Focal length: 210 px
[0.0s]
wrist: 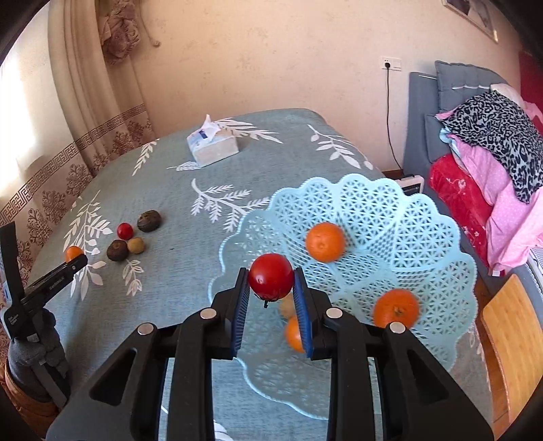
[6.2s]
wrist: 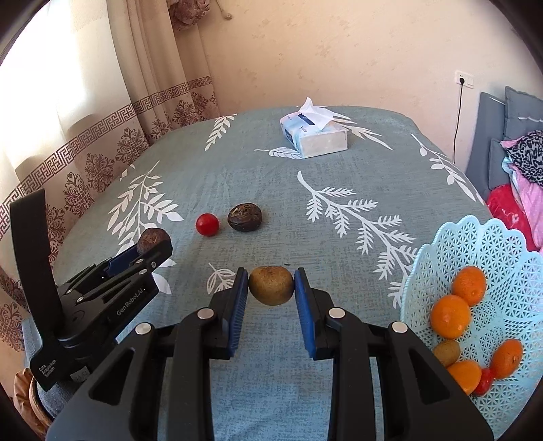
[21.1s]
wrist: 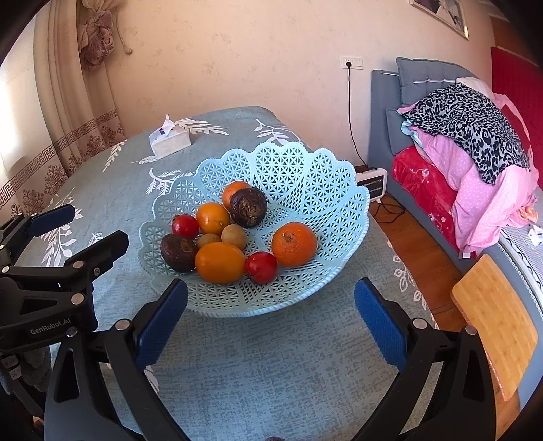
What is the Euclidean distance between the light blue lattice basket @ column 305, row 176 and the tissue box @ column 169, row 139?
That's roughly 35.4 cm.
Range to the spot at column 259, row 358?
It's 12.2 cm away.
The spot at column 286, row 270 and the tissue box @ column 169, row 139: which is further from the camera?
Probably the tissue box @ column 169, row 139.
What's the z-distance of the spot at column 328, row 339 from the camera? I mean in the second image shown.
6.7 cm or so.
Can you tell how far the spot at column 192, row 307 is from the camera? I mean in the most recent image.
Its depth is about 11.6 cm.
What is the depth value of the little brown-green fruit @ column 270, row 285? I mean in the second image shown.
Looks like 11.0 cm.
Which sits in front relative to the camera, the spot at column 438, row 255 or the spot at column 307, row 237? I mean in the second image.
The spot at column 438, row 255.
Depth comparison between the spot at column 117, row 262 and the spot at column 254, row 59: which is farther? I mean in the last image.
That's the spot at column 254, row 59.
